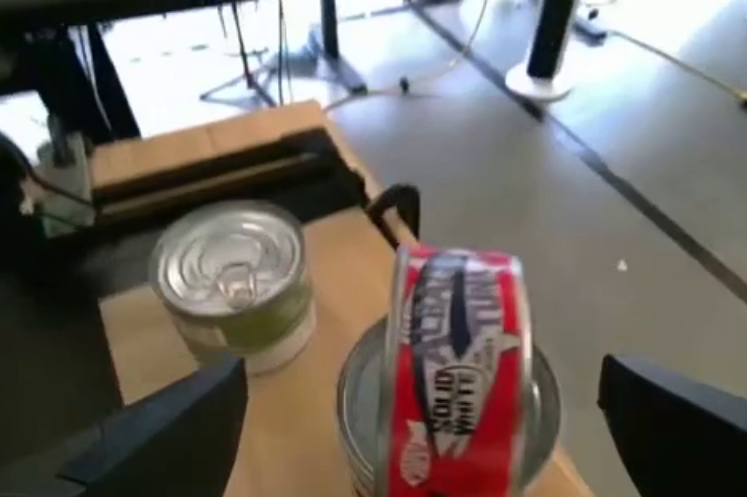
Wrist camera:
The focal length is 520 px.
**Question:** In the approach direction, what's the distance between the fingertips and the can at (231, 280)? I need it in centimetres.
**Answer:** 16.9 centimetres

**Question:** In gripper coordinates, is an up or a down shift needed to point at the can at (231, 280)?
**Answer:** Down

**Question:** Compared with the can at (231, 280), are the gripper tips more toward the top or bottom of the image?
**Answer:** Bottom

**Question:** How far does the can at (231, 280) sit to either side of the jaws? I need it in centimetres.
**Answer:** Left: 9.0 centimetres

